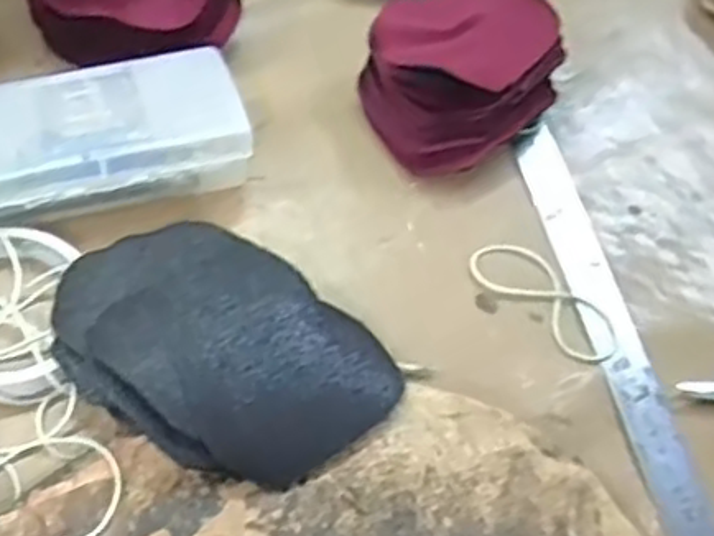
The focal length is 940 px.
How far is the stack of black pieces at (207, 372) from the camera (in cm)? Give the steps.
Opposite edges: (81, 257), (351, 446)
Real size ≈ 16.0 cm
Size in the image = √((351 − 81)² + (446 − 257)²) = 330 px
Distance = focal length × real size / size in the image = 940 × 16.0 / 330 = 45.6 cm
